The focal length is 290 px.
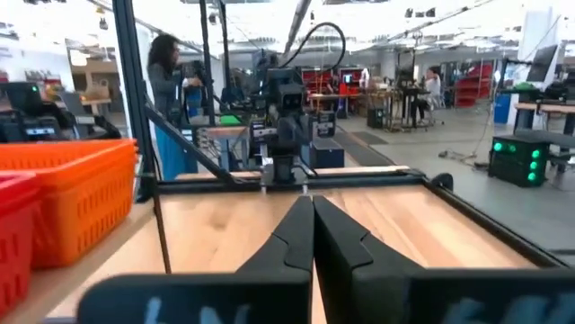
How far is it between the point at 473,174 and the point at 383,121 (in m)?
2.34

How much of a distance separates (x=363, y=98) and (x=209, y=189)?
201.49 inches

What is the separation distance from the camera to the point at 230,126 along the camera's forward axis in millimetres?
2105

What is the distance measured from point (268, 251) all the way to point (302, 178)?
740mm

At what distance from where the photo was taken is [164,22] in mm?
4426

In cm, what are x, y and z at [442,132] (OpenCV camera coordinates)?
(274.8, -51.9, 516.6)

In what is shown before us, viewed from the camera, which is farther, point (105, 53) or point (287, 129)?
point (105, 53)

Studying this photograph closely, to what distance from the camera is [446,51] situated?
520.9cm

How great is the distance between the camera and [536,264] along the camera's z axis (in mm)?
418

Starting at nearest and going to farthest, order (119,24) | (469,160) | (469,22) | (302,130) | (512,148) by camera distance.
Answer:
1. (302,130)
2. (119,24)
3. (512,148)
4. (469,160)
5. (469,22)

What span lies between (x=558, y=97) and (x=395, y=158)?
1.66 meters

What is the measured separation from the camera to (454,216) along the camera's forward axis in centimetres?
57.8

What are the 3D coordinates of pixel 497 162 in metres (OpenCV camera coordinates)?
(2.238, 0.004, 3.095)

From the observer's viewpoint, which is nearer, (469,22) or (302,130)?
(302,130)

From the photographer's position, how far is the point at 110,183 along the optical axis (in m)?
0.25

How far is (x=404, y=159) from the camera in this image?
3.71 metres

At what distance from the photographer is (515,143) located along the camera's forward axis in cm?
290.2

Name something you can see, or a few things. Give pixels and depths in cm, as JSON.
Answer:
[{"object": "orange baskets", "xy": [72, 198], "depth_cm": 20.2}]
